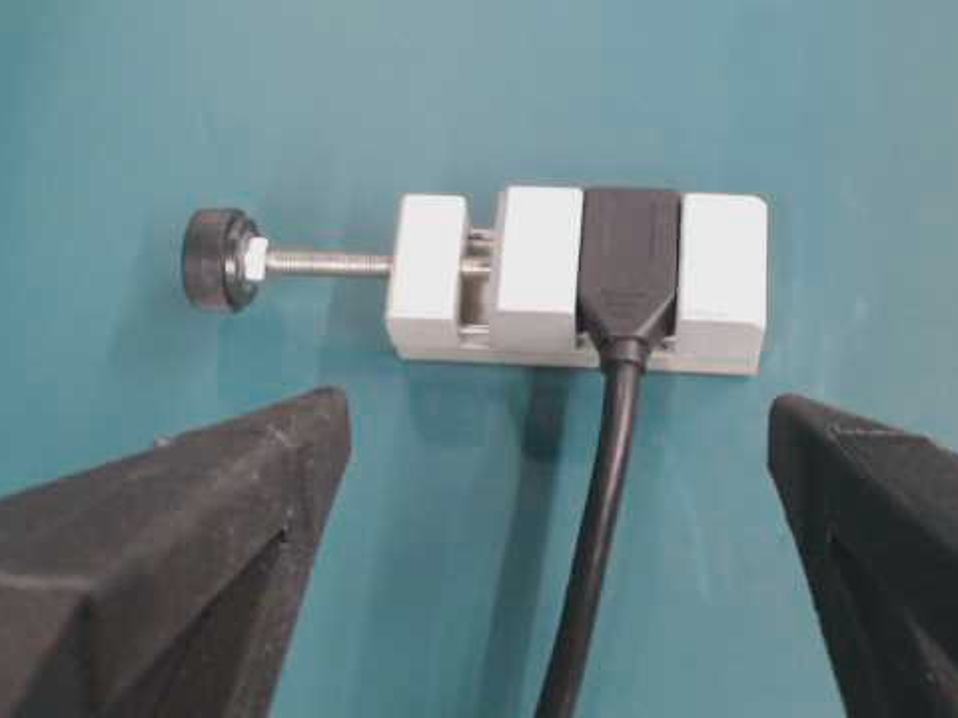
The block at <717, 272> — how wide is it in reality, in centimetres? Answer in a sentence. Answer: Side to side, the width of the block at <717, 272> is about 1.5 cm.
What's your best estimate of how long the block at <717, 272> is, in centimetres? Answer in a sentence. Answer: The actual length of the block at <717, 272> is close to 3.0 cm.
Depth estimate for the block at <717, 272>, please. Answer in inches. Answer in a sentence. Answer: The camera is separated from the block at <717, 272> by 8.2 in.
